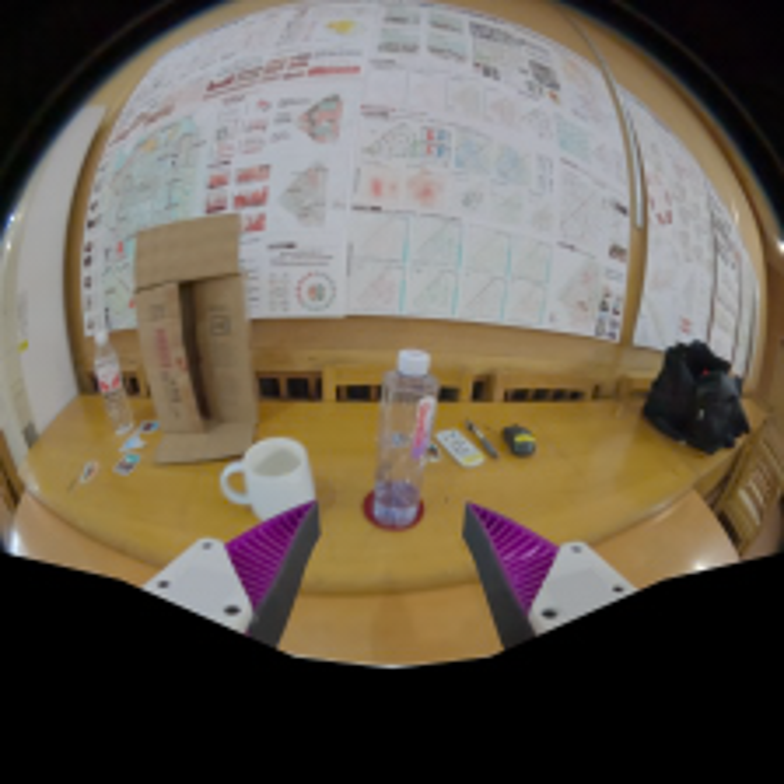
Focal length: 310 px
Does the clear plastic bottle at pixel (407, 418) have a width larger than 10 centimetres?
no
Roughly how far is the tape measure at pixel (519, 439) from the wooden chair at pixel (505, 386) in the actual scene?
24.2 centimetres
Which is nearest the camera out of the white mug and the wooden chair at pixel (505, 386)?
the white mug
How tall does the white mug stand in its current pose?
9.6 centimetres
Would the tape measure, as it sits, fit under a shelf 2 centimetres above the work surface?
no
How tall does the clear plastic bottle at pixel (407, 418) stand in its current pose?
23.5 centimetres
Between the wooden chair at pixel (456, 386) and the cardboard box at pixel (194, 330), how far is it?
59.8 centimetres
